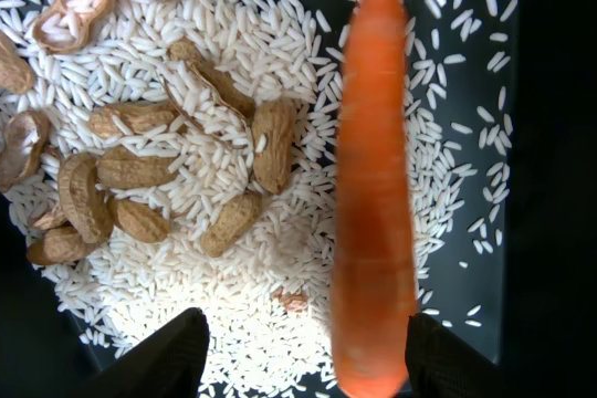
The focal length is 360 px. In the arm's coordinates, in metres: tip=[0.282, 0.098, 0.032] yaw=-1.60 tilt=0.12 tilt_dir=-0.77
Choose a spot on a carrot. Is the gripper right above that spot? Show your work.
Carrot: at (372, 300)
Going straight down, the gripper lands at: (297, 257)
Error right in the image ≈ 0.022 m
Error up in the image ≈ -0.002 m
Image right, in the arm's axes = (cos(yaw), sin(yaw)) = (cos(-1.60), sin(-1.60)) = (-0.029, -1.000)
Image up, in the arm's axes = (-sin(yaw), cos(yaw)) = (1.000, -0.029)
Move = error right * image right + error up * image up = 0.022 * (-0.029, -1.000) + (-0.002) * (1.000, -0.029) = (-0.003, -0.022) m
Target = tip + move = (0.282, 0.098) + (-0.003, -0.022) = (0.279, 0.076) m
Distance to move = sqrt((-0.003)^2 + (-0.022)^2) = 0.022 m
Lined up (within 0.02 m)? 0.022 >= 0.02, so no
